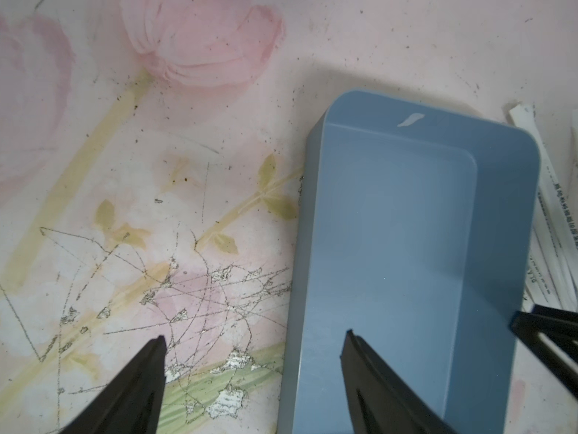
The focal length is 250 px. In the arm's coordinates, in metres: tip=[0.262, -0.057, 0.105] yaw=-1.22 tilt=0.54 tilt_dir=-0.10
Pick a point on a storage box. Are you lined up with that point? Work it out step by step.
Storage box: pixel (400, 245)
Spot straight below the gripper: (225, 288)
Offset right in the picture ≈ 0.149 m
Offset up in the picture ≈ 0.025 m
Picture right, in the arm's axes = (cos(yaw), sin(yaw)) = (cos(-1.22), sin(-1.22)) = (0.344, -0.939)
Picture up, in the arm's axes = (-sin(yaw), cos(yaw)) = (0.939, 0.344)
Move = offset right × picture right + offset up × picture up = 0.149 × (0.344, -0.939) + 0.025 × (0.939, 0.344) = (0.075, -0.131) m
Goal = tip + move = (0.262, -0.057) + (0.075, -0.131) = (0.337, -0.188) m
Length of the move = √(0.075² + (-0.131)²) = 0.151 m
Lined up (within 0.02 m)? 0.151 ≥ 0.02, so no
